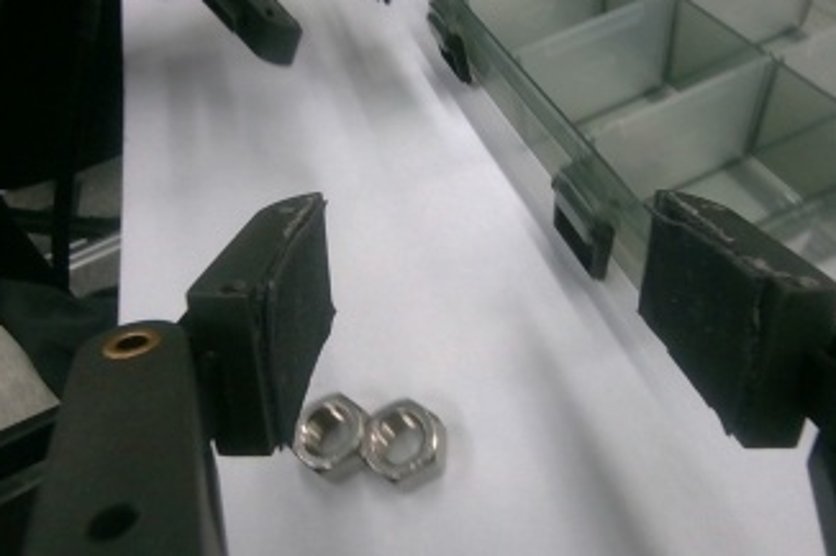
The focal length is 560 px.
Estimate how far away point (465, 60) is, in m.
0.24
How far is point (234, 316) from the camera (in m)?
0.07
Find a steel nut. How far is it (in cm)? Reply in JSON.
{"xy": [406, 444], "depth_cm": 15.5}
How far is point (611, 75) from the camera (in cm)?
21.1
